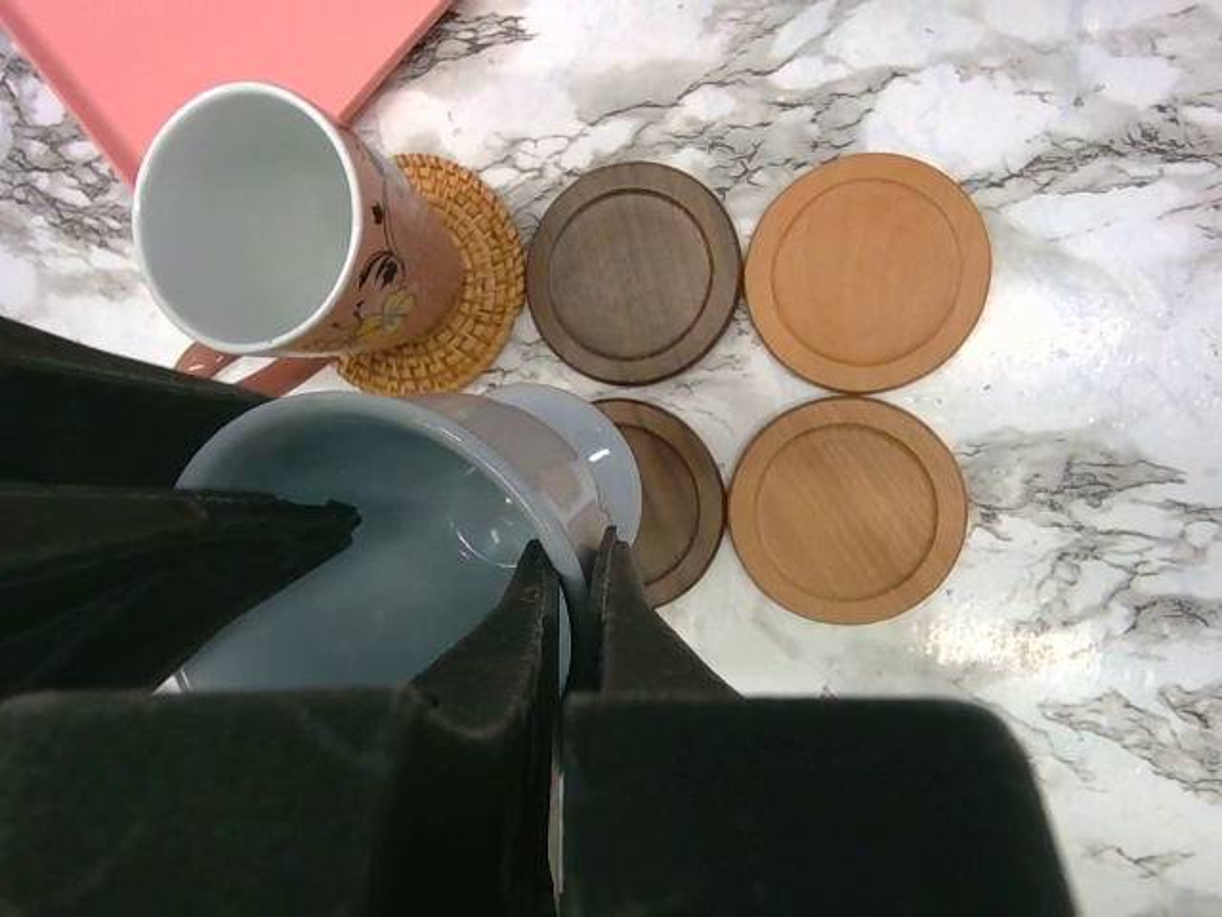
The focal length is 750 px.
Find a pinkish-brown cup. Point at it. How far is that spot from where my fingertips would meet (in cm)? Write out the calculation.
Where the fingertips would meet: pixel (585, 562), depth ~ 14.9 cm
Pinkish-brown cup: pixel (287, 239), depth ~ 28.8 cm
Forward = object depth - fingertip depth = 28.8 - 14.9 = 13.9 cm
Right of the fingertips ~ -12.1 cm
Down from the fingertips ~ -10.6 cm
Straight-line distance = sqrt(forward**2 + right**2 + down**2) = sqrt(13.9**2 + (-12.1)**2 + (-10.6)**2) = 21.3 cm
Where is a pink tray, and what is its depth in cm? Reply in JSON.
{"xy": [125, 62], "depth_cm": 35.8}
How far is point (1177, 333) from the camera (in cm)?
26.7
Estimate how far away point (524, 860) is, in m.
0.06
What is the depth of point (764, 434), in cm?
29.7
